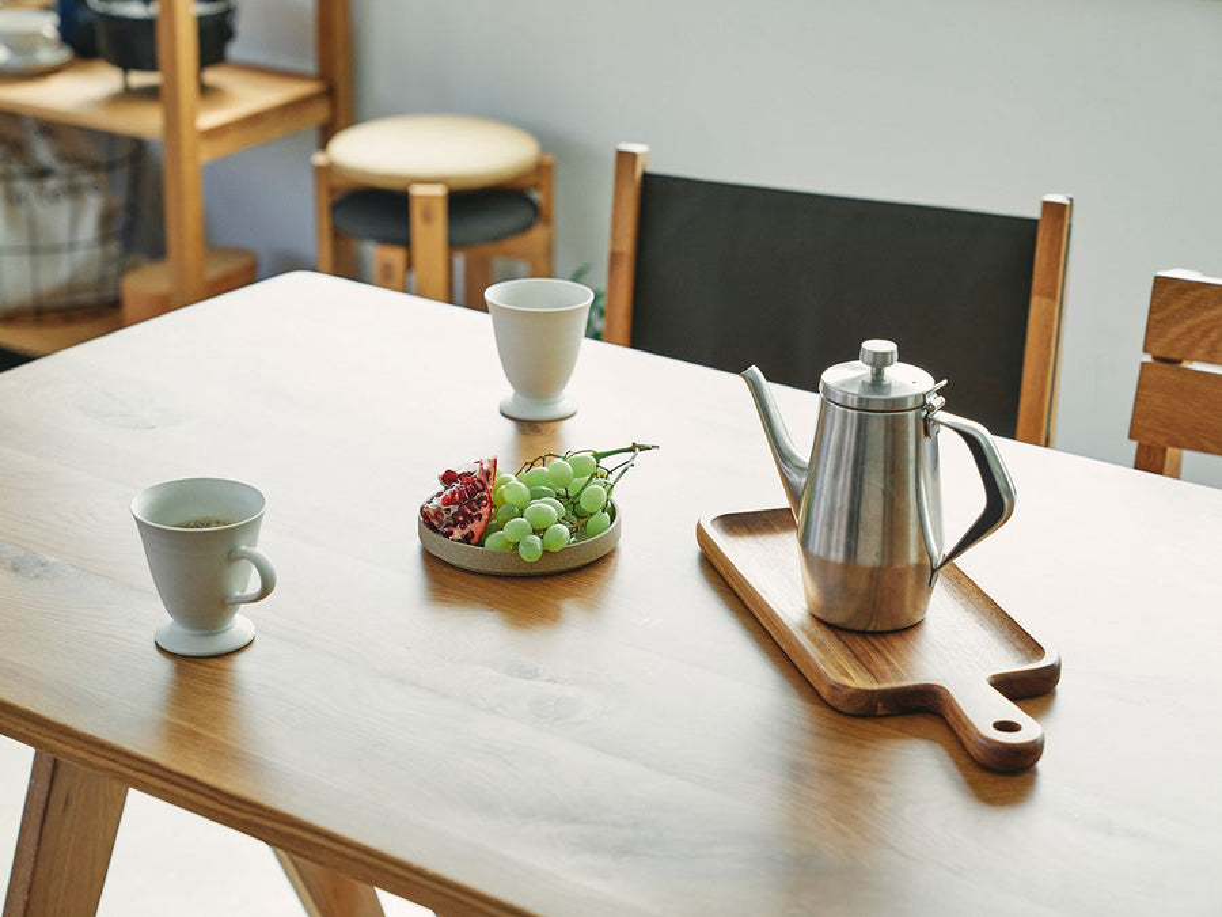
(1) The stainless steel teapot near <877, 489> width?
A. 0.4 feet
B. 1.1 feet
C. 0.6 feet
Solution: C.
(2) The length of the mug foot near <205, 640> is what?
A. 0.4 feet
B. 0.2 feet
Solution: B.
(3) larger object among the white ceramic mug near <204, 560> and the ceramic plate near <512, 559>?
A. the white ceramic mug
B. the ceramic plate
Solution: B.
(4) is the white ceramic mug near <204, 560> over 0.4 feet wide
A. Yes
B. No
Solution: B.
